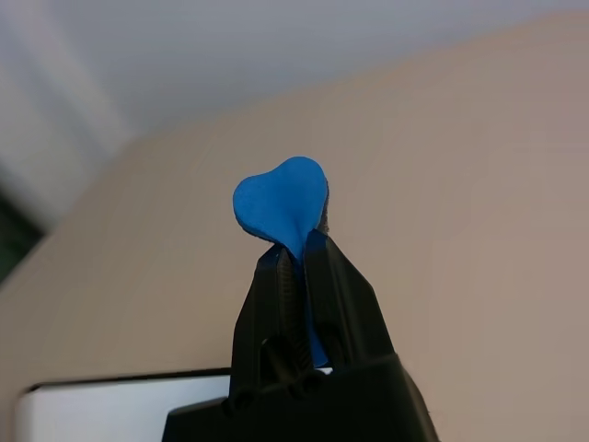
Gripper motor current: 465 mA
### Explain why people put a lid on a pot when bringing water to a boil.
A lid traps heat and steam, so the water boils faster.

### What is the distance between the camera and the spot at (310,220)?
4.9 inches

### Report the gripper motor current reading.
The gripper motor current is 465 mA.

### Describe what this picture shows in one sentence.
A black gripper pinches a flat, soft-looking blue piece above a blurry beige surface, with part of a white object at the lower left.

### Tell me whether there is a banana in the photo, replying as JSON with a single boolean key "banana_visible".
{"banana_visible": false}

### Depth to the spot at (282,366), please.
3.4 inches

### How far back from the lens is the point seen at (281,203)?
4.9 inches

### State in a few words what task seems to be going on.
Picking up or moving a blue piece

